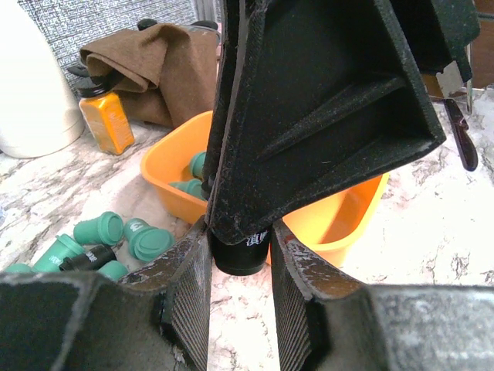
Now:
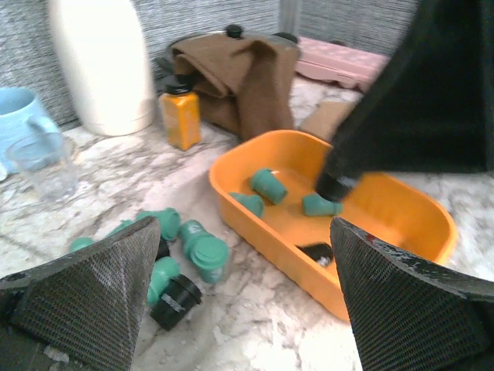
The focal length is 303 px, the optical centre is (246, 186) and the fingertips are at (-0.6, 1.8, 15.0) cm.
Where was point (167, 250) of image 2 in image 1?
[112, 255]
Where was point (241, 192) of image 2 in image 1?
[182, 180]
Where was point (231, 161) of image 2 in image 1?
[162, 152]
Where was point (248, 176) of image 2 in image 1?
[187, 164]
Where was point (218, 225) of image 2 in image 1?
[164, 218]
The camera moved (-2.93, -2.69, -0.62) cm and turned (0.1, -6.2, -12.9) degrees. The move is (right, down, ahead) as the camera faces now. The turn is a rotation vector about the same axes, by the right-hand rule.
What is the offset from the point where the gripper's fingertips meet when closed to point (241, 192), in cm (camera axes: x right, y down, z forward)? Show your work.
Same point in image 1: (182, 180)
Lens distortion: small
Without the rotation = (182, 180) rotated by (-0.1, 6.2, 12.9) degrees = (218, 170)
Disparity in x = 218 - 241 = -23 px
Pixels from centre = 218 - 246 = -28 px
Depth = (focal length · move right - pixels from centre · move ahead) / disparity = (303 · (-2.93) - (-28) · (-0.62)) / (-23) = (-887.79 - 17.36) / (-23) = -905.15 / (-23) = 39.4 cm
Right of the camera = (x - centre x) · depth / focal length = (241 - 246) · 39.4 / 303 = -0.7 cm
Down from the camera = (y - centre y) · depth / focal length = (192 - 186) · 39.4 / 303 = 0.8 cm
From the fingertips = (right, down, depth) - fingertips = (-0.7, 0.8, 39.4) - (-0.6, 1.8, 15.0) = (-0.1, -1.0, 24.4) cm
Is that point where the fingertips would close? no
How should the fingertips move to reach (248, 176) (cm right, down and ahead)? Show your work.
Same point in image 1: (187, 164)
Lens distortion: small
Without the rotation = (187, 164) rotated by (-0.1, 6.2, 12.9) degrees = (226, 156)
Disparity in x = 226 - 248 = -22 px
Pixels from centre = 226 - 246 = -20 px
Depth = (focal length · move right - pixels from centre · move ahead) / disparity = (303 · (-2.93) - (-20) · (-0.62)) / (-22) = (-887.79 - 12.4) / (-22) = -900.19 / (-22) = 40.9 cm
Right of the camera = (x - centre x) · depth / focal length = (248 - 246) · 40.9 / 303 = 0.3 cm
Down from the camera = (y - centre y) · depth / focal length = (176 - 186) · 40.9 / 303 = -1.3 cm
From the fingertips = (right, down, depth) - fingertips = (0.3, -1.3, 40.9) - (-0.6, 1.8, 15.0) = (0.9, -3.1, 25.9) cm
Is that point where the fingertips would close? no
